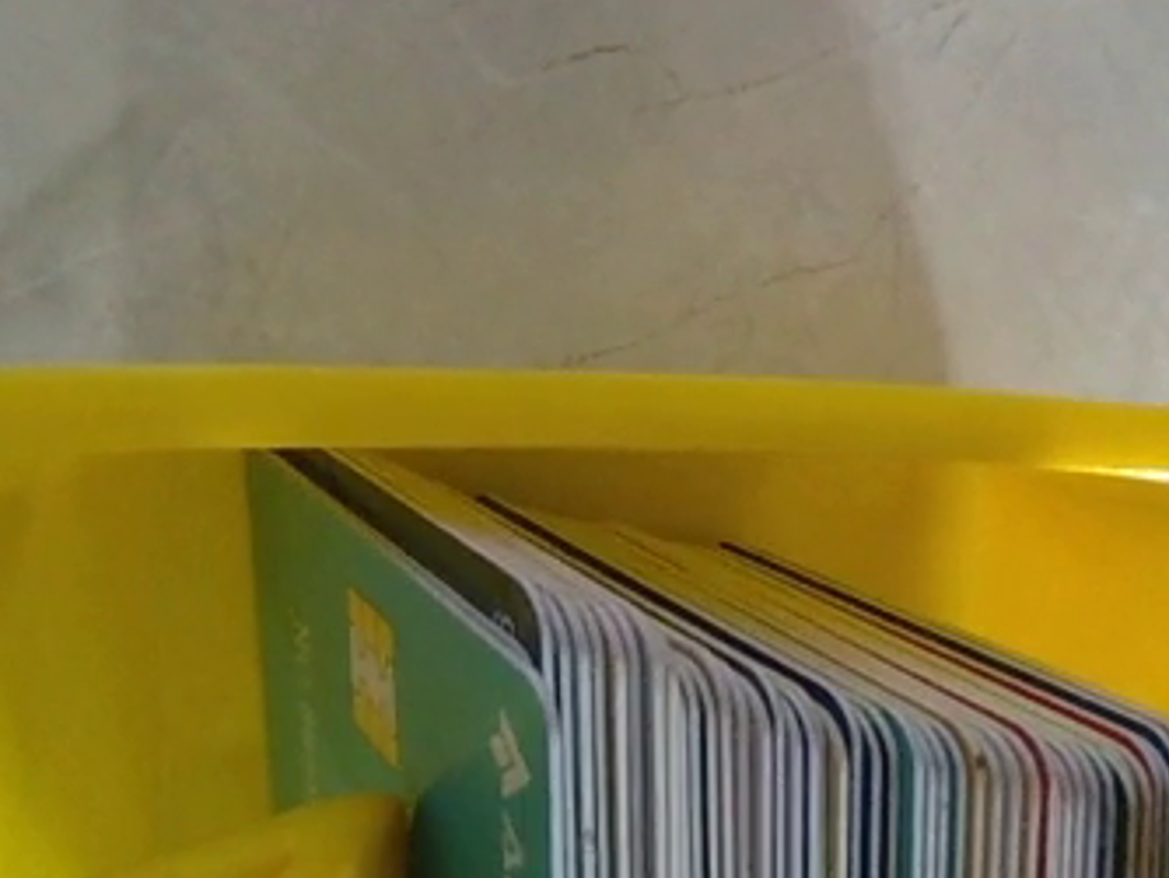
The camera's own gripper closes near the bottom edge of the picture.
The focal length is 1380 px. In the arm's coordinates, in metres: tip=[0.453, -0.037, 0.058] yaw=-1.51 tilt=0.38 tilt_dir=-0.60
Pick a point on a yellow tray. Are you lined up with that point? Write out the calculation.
Yellow tray: at (40, 680)
Spot straight below the gripper: (804, 869)
Gap right in the picture ~ -0.057 m
Gap up in the picture ~ 0.003 m
Picture right, in the arm's axes = (cos(yaw), sin(yaw)) = (cos(-1.51), sin(-1.51)) = (0.061, -0.998)
Picture up, in the arm's axes = (-sin(yaw), cos(yaw)) = (0.998, 0.061)
Move = gap right * picture right + gap up * picture up = -0.057 * (0.061, -0.998) + 0.003 * (0.998, 0.061) = (0.000, 0.057) m
Goal = tip + move = (0.453, -0.037) + (0.000, 0.057) = (0.453, 0.020) m
Length of the move = sqrt(0.000**2 + 0.057**2) = 0.057 m
Lined up (within 0.02 m)? 0.057 >= 0.02, so no
